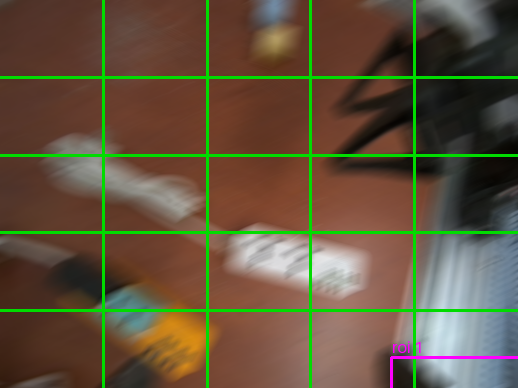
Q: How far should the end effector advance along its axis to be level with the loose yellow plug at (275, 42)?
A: The remaining forward travel before the fingers are even with the loose yellow plug at (275, 42) is 38.5 cm.
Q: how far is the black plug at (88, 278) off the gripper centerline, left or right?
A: The lateral move that lines the hand up with the black plug at (88, 278) is 17.3 cm to the left.
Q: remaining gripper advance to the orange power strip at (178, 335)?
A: In the pointing direction, the distance still to close between the jaws and the orange power strip at (178, 335) is 12.4 cm.
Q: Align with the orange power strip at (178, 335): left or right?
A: To line up with the orange power strip at (178, 335), the gripper must shift left.
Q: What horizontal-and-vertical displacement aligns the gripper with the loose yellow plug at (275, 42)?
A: The in-plane displacement between the gripper axis and the loose yellow plug at (275, 42) amounts to 0.4 cm to the right and 14.7 cm up.
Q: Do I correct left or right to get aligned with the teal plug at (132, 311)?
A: To reach the teal plug at (132, 311), the hand has to go left.
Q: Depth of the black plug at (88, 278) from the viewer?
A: The range from the camera to the black plug at (88, 278) is 22.7 cm.
